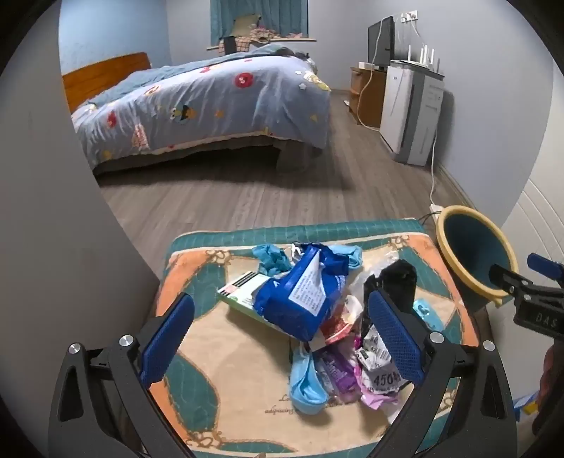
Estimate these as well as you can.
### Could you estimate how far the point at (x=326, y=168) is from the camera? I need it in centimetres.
102.7 cm.

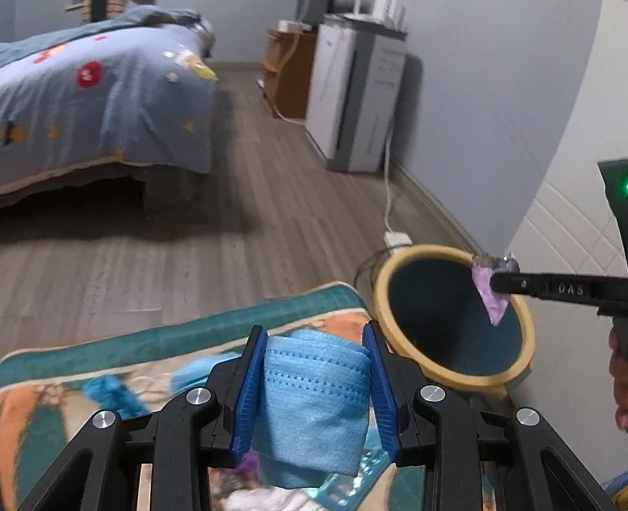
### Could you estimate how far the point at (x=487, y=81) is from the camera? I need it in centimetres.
74.0 cm.

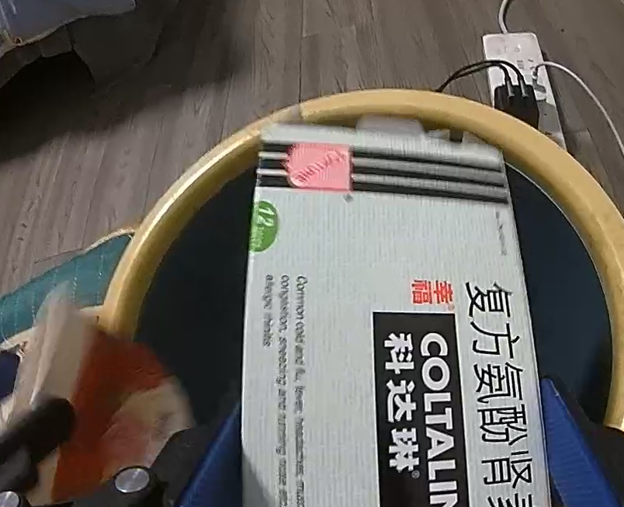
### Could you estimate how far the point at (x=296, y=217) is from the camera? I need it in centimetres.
11.8 cm.

